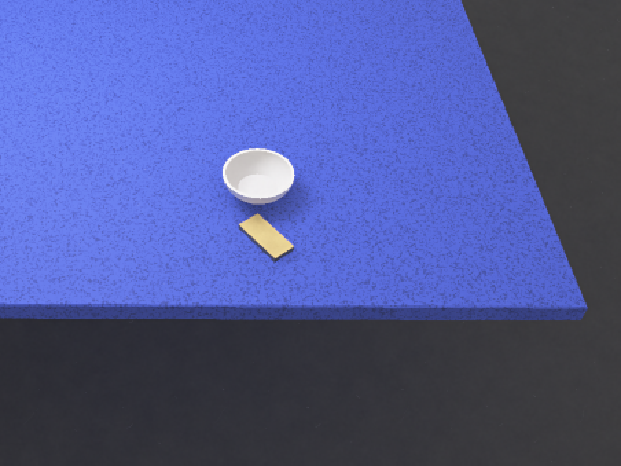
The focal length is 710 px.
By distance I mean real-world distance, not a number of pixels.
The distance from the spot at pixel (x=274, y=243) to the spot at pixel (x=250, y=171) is 14 centimeters.
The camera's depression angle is 48°.
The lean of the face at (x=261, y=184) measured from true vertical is 90°.
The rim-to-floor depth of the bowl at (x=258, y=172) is 3 centimeters.
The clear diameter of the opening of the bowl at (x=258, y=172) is 9 centimeters.
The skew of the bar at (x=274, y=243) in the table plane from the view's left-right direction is 47°.
